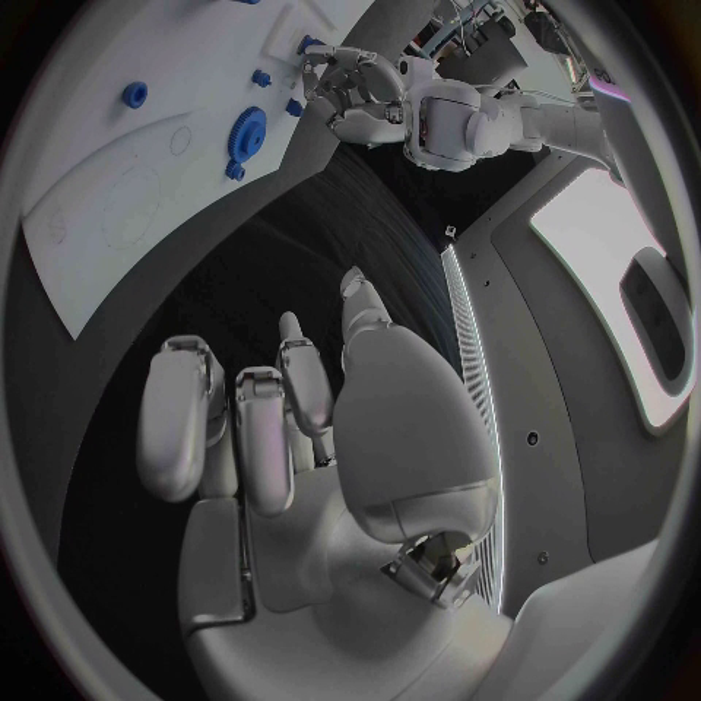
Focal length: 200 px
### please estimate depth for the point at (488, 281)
1.84 meters.

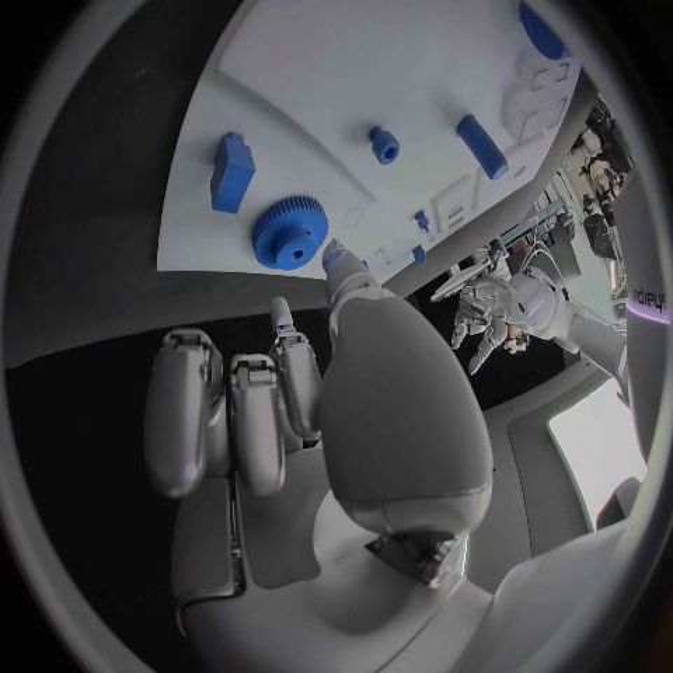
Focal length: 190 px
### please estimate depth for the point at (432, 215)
0.21 meters.

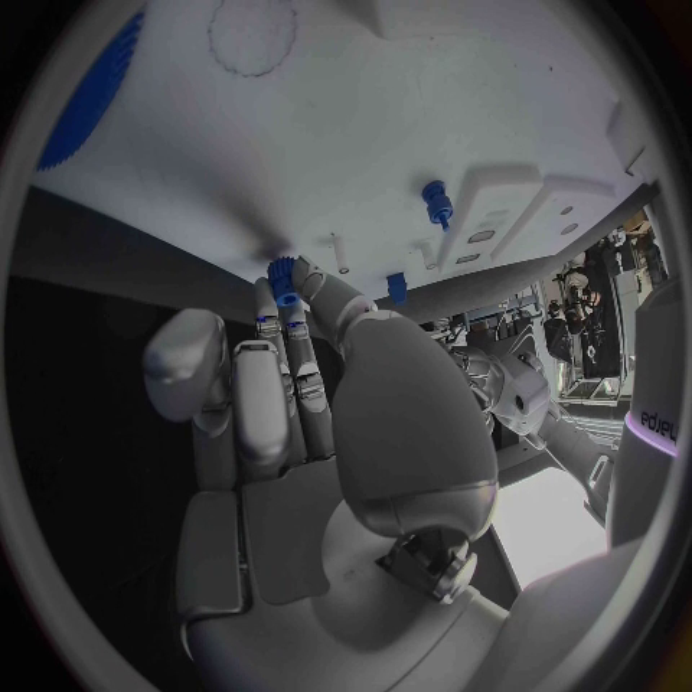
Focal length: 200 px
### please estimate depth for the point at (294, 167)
0.07 meters.

